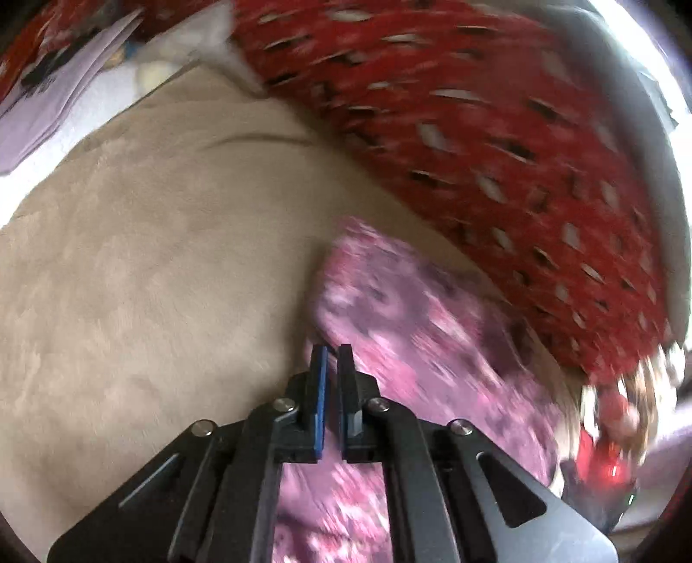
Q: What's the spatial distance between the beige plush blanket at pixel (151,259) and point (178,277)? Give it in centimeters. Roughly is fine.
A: About 2 cm apart.
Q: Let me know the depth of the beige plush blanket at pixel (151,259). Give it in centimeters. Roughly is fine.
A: Maybe 13 cm.
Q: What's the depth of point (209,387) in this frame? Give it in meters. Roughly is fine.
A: The camera is 0.12 m from point (209,387).
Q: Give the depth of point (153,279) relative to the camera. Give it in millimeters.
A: About 131 mm.
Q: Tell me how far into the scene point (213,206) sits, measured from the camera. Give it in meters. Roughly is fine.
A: About 0.17 m from the camera.
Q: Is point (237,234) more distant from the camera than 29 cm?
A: Nope
